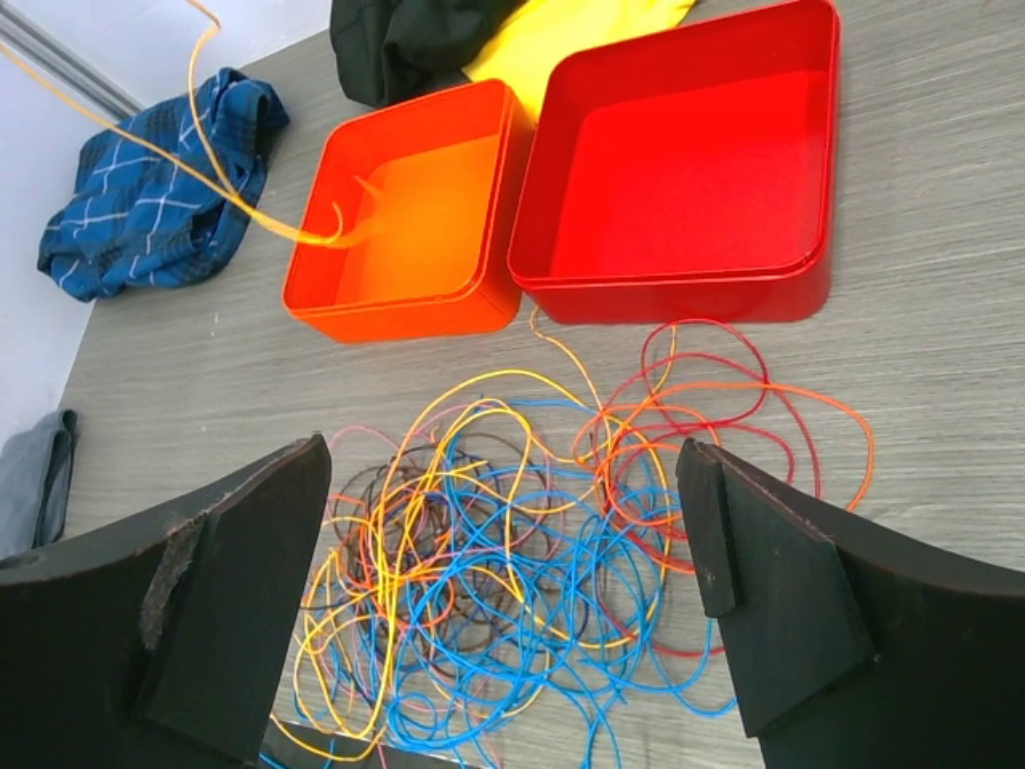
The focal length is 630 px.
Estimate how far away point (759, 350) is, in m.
0.364
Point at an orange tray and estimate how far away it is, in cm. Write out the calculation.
Location: (439, 159)
Edges: (398, 338), (416, 100)
Apparent size = √((416 - 398)² + (338 - 100)²) = 239 px
Real size ≈ 19.5 cm
Depth = focal length · real size / apparent size = 630 · 19.5 / 239 = 51.4 cm
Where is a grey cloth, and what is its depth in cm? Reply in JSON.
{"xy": [37, 457], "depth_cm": 63.8}
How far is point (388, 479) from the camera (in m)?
0.418
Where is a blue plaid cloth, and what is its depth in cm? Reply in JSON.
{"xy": [140, 225], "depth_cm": 66.5}
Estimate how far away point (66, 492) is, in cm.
63.6
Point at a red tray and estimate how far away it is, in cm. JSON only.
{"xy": [678, 201], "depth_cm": 42.0}
